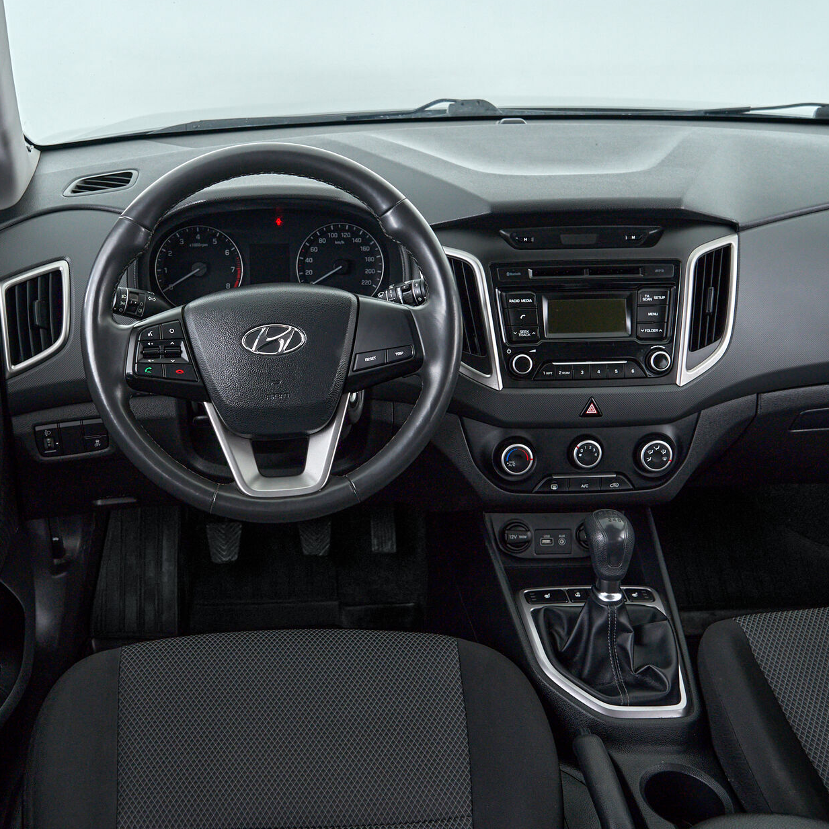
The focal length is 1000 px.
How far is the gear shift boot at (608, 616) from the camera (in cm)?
102.6
